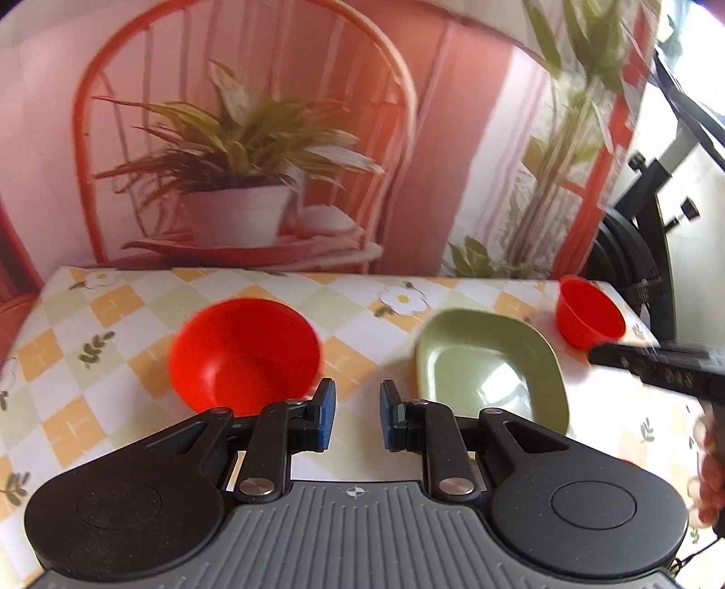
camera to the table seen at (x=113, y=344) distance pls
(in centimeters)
27.4

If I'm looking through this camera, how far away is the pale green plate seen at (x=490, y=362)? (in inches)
12.4

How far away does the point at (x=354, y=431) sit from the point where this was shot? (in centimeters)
26.5

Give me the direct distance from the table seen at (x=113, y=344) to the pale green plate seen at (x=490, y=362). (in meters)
0.377

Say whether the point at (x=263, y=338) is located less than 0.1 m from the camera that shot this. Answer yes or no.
no

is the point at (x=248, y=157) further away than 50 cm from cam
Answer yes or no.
no

